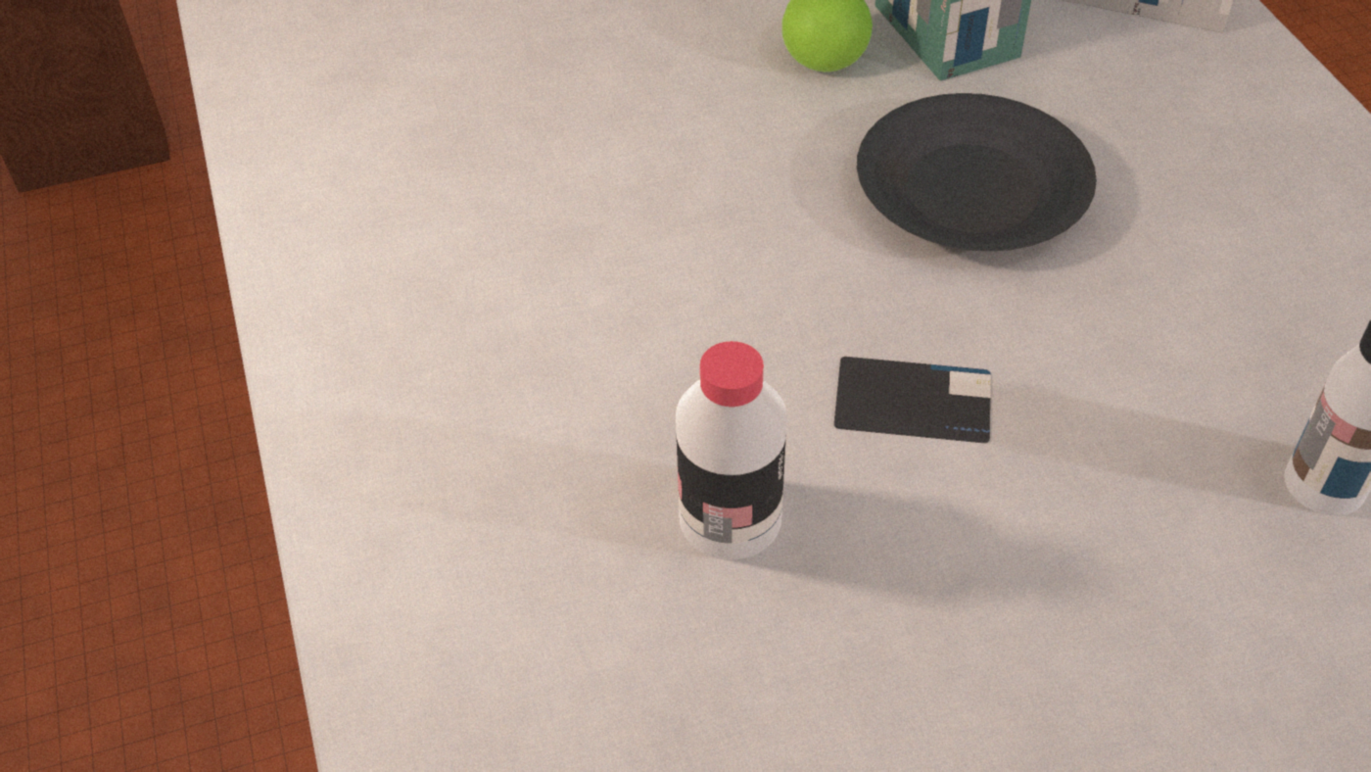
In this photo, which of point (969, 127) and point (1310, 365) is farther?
point (969, 127)

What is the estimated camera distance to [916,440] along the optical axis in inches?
32.79

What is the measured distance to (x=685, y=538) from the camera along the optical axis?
2.601 feet

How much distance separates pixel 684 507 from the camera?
0.77 meters

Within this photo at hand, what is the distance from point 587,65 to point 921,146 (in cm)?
24.4

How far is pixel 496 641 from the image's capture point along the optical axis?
75.4 centimetres

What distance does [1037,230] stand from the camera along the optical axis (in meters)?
0.92

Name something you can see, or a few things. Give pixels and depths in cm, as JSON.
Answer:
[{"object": "card", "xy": [914, 400], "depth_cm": 85.1}, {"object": "bottle", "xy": [731, 455], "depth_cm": 71.8}]

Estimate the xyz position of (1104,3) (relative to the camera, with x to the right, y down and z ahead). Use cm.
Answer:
(30.1, -27.5, 108.3)

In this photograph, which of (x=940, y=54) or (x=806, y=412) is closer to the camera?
(x=806, y=412)

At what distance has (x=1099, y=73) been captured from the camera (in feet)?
3.41

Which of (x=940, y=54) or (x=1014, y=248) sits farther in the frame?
(x=940, y=54)

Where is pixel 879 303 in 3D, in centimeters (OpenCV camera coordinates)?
(11.6, -4.9, 90.1)

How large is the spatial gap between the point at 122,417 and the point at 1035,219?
4.584ft

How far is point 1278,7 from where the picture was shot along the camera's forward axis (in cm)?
248.3

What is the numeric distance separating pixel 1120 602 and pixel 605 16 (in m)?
0.57

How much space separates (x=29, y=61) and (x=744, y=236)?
1528mm

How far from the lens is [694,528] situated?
0.78 meters
